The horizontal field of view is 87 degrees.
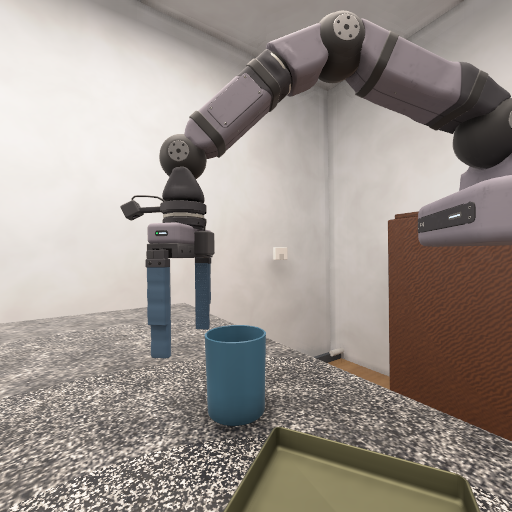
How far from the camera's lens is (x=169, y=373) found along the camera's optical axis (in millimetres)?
510

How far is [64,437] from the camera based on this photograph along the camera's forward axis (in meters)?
0.33

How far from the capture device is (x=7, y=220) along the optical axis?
53.14 inches

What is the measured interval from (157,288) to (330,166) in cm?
261.4

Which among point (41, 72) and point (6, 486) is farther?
point (41, 72)

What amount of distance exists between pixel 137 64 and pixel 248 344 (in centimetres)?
201.7

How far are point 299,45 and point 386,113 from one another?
7.134 ft

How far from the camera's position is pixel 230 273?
6.719 ft

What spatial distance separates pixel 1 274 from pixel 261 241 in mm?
1588

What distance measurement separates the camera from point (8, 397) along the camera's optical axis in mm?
430

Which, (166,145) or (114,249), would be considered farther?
(114,249)

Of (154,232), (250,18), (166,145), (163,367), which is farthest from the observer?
(250,18)

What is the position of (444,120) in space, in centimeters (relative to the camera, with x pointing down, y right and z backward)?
(-22.9, 31.8, -45.4)

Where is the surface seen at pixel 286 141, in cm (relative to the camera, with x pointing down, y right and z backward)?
(-100.5, 26.8, -236.0)

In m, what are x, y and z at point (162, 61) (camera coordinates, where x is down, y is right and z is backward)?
(-1.283, -0.617, -1.774)

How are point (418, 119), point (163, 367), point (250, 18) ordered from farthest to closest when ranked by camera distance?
point (250, 18) > point (163, 367) > point (418, 119)

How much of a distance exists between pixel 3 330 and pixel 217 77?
2.00 meters

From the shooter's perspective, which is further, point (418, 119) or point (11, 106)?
point (11, 106)

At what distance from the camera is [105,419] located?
0.37 metres

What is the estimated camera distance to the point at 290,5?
5.695 ft

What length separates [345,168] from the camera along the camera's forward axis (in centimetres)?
248.8

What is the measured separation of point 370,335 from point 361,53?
2.28 meters

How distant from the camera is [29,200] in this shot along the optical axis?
4.584 ft
